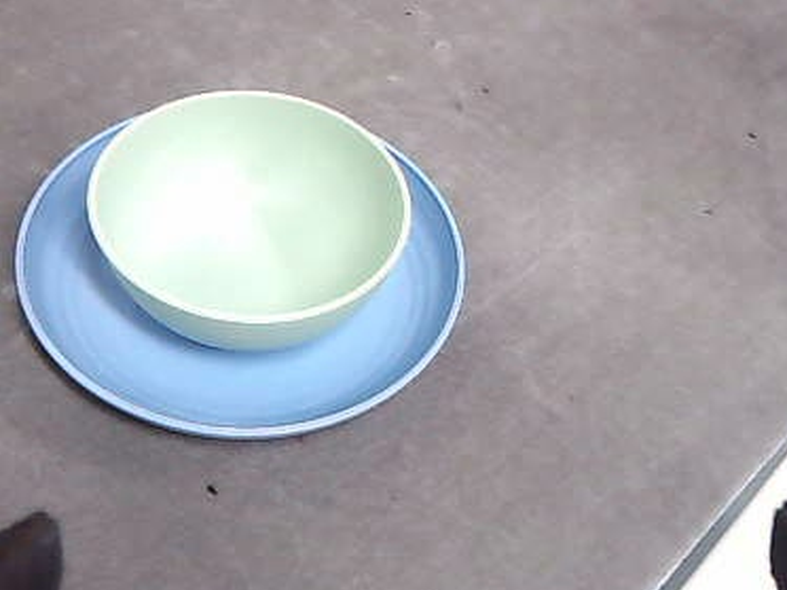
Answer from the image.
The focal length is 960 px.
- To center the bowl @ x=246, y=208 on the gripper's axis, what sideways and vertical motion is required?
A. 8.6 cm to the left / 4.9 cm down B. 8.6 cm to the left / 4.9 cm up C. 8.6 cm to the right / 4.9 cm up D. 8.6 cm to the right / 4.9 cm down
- A
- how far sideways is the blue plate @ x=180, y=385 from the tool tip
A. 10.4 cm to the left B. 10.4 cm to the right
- A
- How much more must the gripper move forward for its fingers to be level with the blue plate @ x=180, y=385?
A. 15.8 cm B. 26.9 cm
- B
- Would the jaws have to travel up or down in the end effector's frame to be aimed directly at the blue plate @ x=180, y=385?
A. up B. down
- B
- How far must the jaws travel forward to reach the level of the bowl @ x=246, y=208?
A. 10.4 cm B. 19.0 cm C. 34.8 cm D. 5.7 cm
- C
